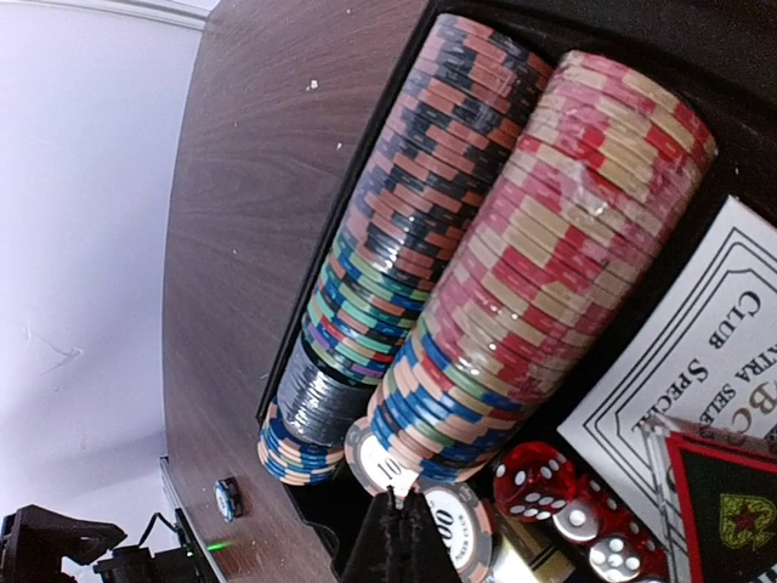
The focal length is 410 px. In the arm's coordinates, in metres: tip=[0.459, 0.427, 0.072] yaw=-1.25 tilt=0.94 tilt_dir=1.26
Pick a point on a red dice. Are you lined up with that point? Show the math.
Red dice: at (536, 480)
Where the gripper would land if it went straight down: (457, 485)
Offset right in the picture: about 0.026 m
Offset up in the picture: about 0.008 m
Picture right, in the arm's axes = (cos(yaw), sin(yaw)) = (cos(-1.25), sin(-1.25)) = (0.315, -0.949)
Picture up, in the arm's axes = (-sin(yaw), cos(yaw)) = (0.949, 0.315)
Move = offset right * picture right + offset up * picture up = 0.026 * (0.315, -0.949) + 0.008 * (0.949, 0.315) = (0.016, -0.022) m
Goal = tip + move = (0.459, 0.427) + (0.016, -0.022) = (0.475, 0.405) m
Length of the move = sqrt(0.016^2 + (-0.022)^2) = 0.027 m
Lined up (within 0.02 m)? 0.027 >= 0.02, so no
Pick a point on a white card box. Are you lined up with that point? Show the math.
White card box: at (692, 363)
Where the gripper would land if it went straight down: (457, 485)
Offset right in the picture: about 0.062 m
Offset up in the picture: about 0.036 m
Picture right, in the arm's axes = (cos(yaw), sin(yaw)) = (cos(-1.25), sin(-1.25)) = (0.315, -0.949)
Picture up, in the arm's axes = (-sin(yaw), cos(yaw)) = (0.949, 0.315)
Move = offset right * picture right + offset up * picture up = 0.062 * (0.315, -0.949) + 0.036 * (0.949, 0.315) = (0.054, -0.047) m
Goal = tip + move = (0.459, 0.427) + (0.054, -0.047) = (0.513, 0.380) m
Length of the move = sqrt(0.054^2 + (-0.047)^2) = 0.072 m
Lined up (within 0.02 m)? 0.072 >= 0.02, so no
